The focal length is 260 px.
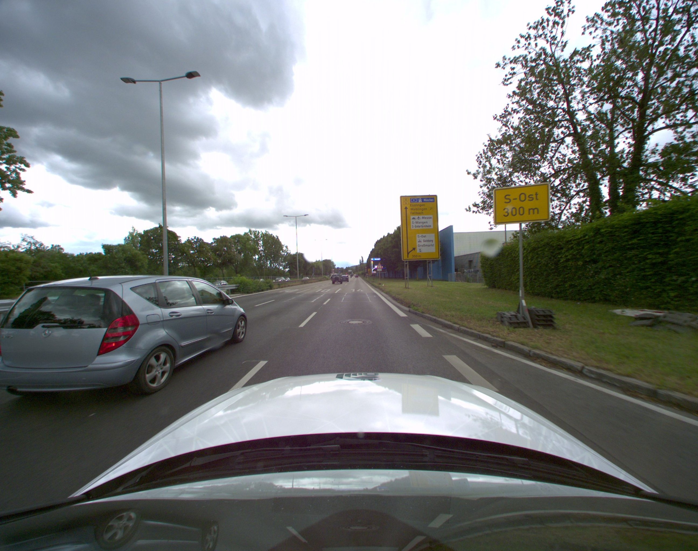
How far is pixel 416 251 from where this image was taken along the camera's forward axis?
22413 millimetres

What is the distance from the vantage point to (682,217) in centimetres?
662

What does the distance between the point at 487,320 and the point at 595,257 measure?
557 centimetres

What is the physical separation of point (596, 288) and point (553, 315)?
382 centimetres

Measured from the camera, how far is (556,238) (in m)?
10.7

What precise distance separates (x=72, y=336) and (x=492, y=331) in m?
6.87

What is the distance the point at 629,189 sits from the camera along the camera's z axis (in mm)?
12886

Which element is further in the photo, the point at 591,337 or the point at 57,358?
the point at 591,337

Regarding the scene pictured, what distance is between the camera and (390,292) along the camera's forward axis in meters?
19.3

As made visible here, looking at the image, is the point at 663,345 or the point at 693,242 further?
the point at 693,242

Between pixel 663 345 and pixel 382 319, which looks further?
pixel 382 319

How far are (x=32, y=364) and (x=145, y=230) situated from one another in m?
53.5

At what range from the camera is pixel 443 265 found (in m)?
45.8

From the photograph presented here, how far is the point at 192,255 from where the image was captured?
50.5 m

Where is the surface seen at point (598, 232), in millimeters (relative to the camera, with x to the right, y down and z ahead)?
(8375, -1418, 8933)

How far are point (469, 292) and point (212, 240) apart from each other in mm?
61825

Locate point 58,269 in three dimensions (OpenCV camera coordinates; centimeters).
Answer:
(-3282, -47, 2906)

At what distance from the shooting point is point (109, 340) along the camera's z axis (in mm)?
2870

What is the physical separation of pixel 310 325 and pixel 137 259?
3258cm

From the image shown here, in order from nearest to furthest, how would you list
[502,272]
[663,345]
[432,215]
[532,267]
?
[663,345]
[532,267]
[502,272]
[432,215]

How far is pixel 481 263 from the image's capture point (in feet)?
62.1

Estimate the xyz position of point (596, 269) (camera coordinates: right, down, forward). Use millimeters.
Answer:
(8377, -168, 9018)

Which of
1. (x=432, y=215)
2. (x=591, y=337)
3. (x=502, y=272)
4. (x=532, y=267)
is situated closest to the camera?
(x=591, y=337)
